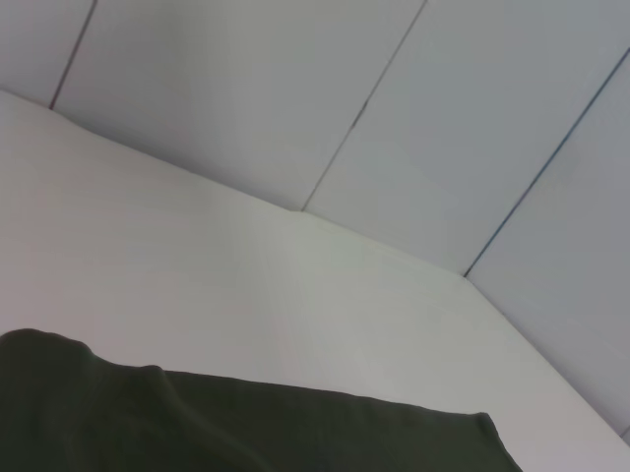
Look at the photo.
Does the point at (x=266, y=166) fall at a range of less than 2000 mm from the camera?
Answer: Yes.
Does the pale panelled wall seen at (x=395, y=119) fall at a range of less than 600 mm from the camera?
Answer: No.
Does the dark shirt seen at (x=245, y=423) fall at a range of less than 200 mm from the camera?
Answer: No.
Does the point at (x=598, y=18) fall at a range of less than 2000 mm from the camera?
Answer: Yes.
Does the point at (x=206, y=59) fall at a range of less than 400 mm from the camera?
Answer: No.
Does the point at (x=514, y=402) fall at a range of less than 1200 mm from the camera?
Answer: Yes.
